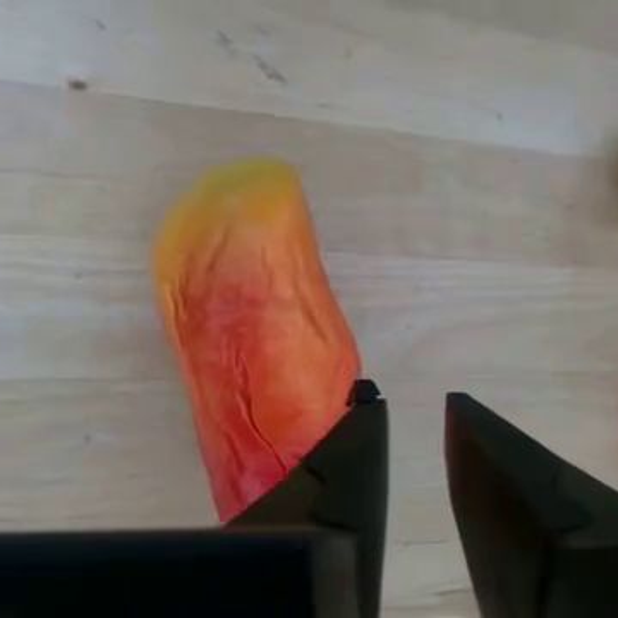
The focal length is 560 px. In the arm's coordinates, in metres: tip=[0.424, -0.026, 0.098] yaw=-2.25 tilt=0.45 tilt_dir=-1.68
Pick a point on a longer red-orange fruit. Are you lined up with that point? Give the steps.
Longer red-orange fruit: pixel (260, 335)
Spot straight below the gripper: (327, 362)
Error right in the picture ≈ -0.019 m
Error up in the picture ≈ 0.009 m
Picture right, in the arm's axes = (cos(yaw), sin(yaw)) = (cos(-2.25), sin(-2.25)) = (-0.628, -0.778)
Picture up, in the arm's axes = (-sin(yaw), cos(yaw)) = (0.778, -0.628)
Move = error right × picture right + error up × picture up = -0.019 × (-0.628, -0.778) + 0.009 × (0.778, -0.628) = (0.019, 0.009) m
New position = tip + move = (0.424, -0.026) + (0.019, 0.009) = (0.443, -0.017) m
Length of the move = √(0.019² + 0.009²) = 0.021 m
Lined up (within 0.02 m)? 0.021 ≥ 0.02, so no
